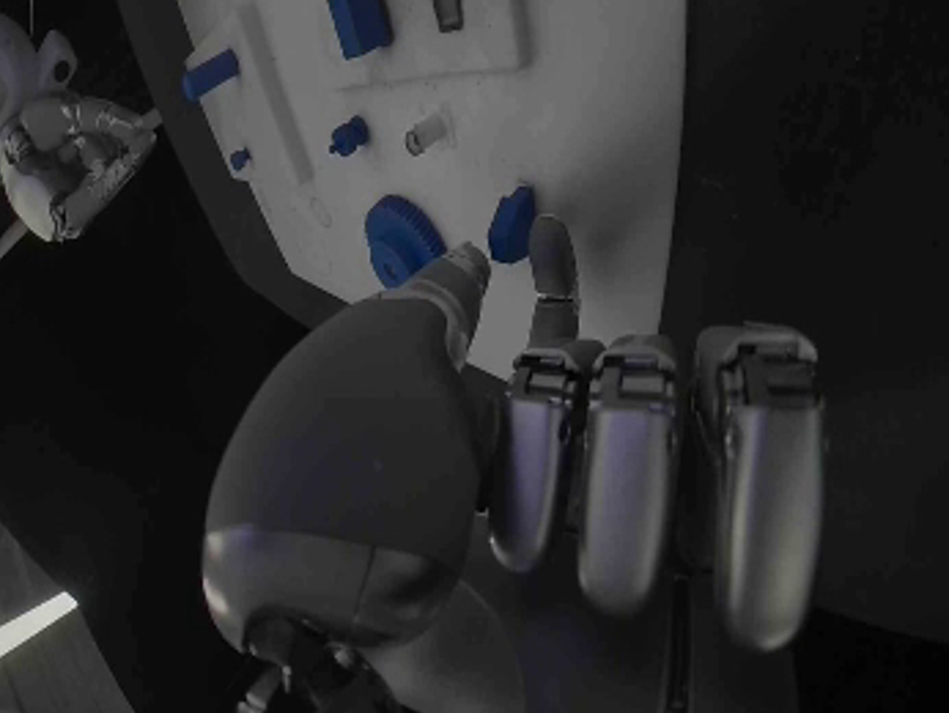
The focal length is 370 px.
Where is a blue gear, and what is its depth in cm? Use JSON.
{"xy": [401, 239], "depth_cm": 20.1}
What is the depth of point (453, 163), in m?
0.167
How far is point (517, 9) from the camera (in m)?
0.105
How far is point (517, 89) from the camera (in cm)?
12.8
